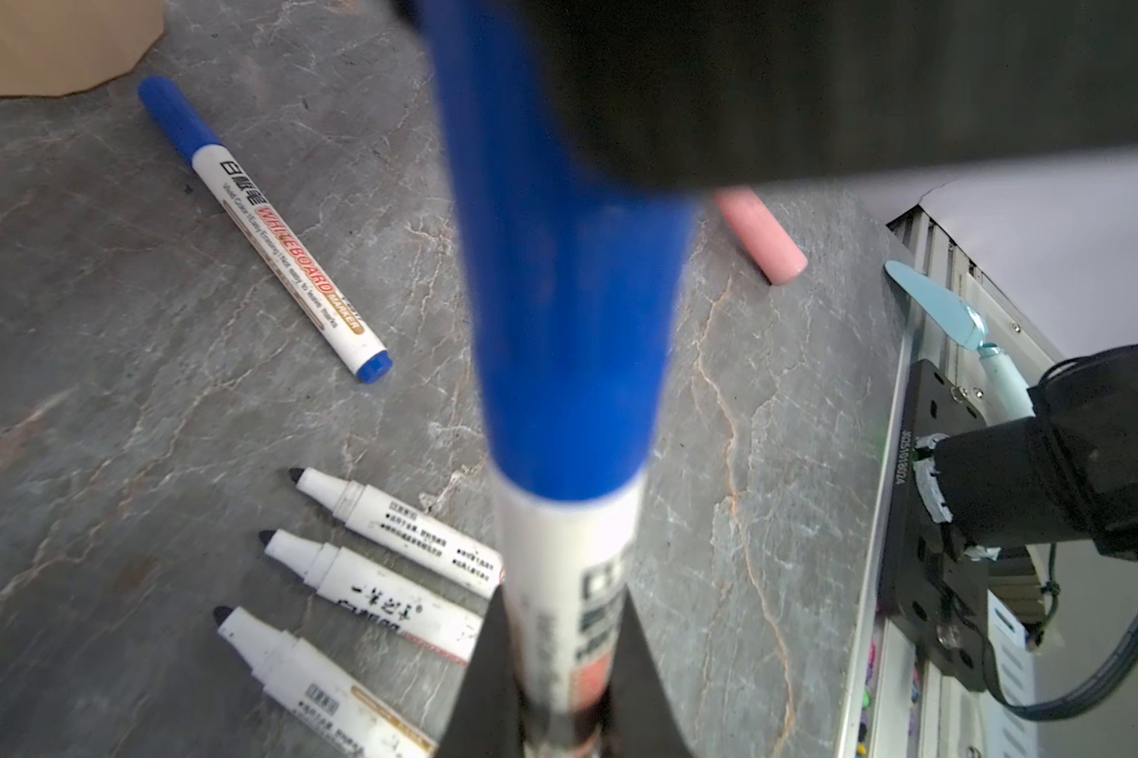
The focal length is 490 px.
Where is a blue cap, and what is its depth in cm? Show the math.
Pixel: (161, 97)
Endpoints: (146, 79), (201, 147)
Size in pixels = √((201 - 146)² + (147 - 79)²) = 87 px
Physical size ≈ 3.3 cm
Depth = focal length × physical size / size in pixels = 490 × 3.3 / 87 = 18.6 cm
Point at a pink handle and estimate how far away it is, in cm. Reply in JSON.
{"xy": [780, 256], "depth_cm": 31.4}
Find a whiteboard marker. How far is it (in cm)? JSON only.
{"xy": [349, 580], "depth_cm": 14.7}
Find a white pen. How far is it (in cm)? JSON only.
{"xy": [311, 685], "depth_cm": 13.4}
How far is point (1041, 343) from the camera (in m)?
0.516
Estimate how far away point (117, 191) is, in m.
0.175
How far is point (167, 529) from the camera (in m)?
0.143
